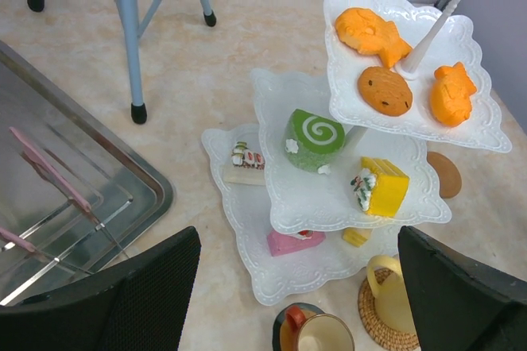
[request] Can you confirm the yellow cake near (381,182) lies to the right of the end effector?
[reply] yes
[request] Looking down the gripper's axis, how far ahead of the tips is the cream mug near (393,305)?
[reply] approximately 7.1cm
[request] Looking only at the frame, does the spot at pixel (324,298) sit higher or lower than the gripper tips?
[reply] lower
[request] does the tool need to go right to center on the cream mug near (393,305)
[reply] yes
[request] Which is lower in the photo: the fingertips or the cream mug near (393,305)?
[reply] the cream mug near (393,305)
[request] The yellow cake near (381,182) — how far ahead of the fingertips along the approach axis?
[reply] approximately 12.9cm
